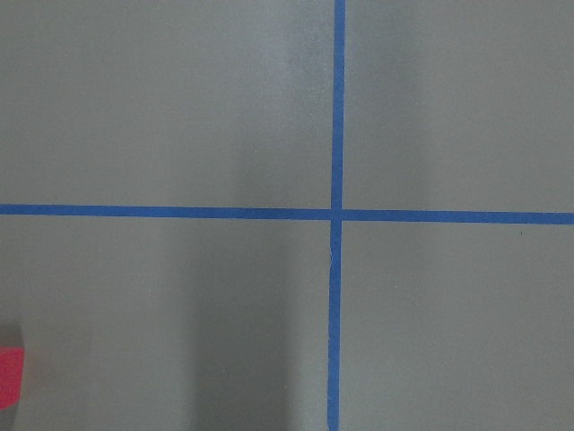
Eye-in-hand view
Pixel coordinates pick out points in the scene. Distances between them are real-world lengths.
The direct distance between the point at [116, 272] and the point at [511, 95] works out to 39.9cm.
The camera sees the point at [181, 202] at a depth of 38.9cm.
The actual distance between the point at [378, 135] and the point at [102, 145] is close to 26.3cm.
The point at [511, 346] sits 35.6cm from the camera.
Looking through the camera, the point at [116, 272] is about 38.7cm away.
